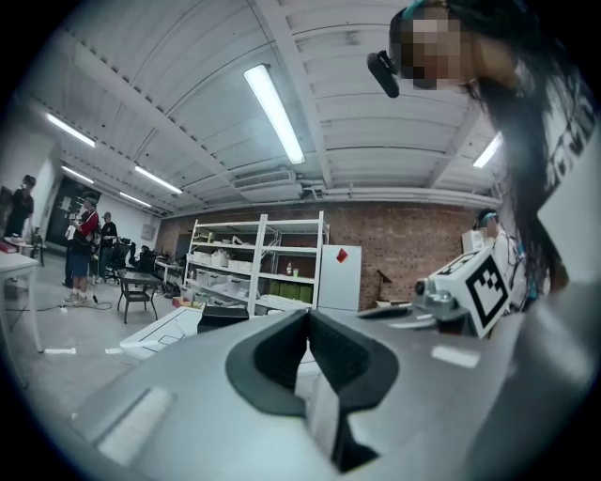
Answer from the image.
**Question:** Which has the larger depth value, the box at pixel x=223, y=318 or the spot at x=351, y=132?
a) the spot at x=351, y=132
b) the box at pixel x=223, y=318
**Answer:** a

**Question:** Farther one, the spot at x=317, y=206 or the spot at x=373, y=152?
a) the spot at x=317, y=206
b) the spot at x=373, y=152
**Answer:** a

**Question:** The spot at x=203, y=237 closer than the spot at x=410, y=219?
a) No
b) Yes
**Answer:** a

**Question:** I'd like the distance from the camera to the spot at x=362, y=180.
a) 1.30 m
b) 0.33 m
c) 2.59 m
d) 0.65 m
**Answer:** c

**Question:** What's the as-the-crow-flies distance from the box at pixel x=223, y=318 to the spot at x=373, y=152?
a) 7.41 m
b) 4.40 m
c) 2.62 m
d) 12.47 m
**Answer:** c

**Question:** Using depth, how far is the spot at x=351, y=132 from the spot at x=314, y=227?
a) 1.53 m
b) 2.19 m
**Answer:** a

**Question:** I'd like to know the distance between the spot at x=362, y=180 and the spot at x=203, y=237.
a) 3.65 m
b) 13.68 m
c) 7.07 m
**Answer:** a

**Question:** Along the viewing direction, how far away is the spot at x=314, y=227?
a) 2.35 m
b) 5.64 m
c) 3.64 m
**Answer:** a

